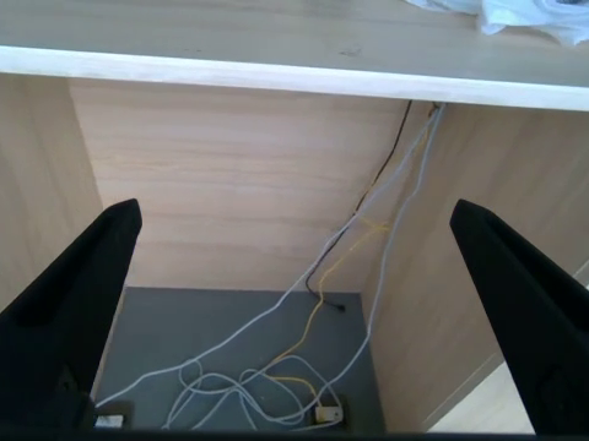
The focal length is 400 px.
1. Is it the case that the surface at column 113, row 384 is closer to the camera than the surface at column 455, row 91?
No
2. Is it the case that the surface at column 192, row 104 is closer to the camera than the surface at column 377, row 396?
Yes
3. Is it the case that the surface at column 287, row 371 is closer to the camera than the surface at column 66, row 227?
No
